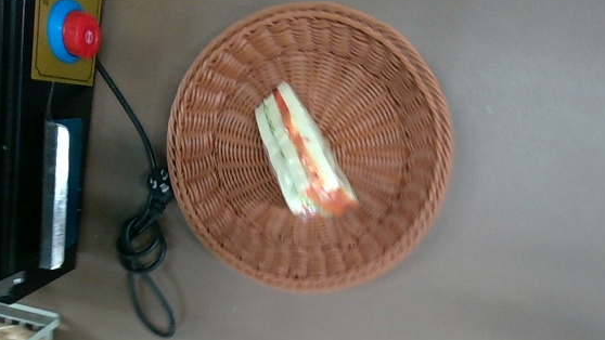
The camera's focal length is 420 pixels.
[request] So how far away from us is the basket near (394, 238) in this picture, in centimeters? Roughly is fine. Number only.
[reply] 46
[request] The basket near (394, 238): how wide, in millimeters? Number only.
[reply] 290
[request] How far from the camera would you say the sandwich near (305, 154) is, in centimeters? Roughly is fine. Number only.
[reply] 38
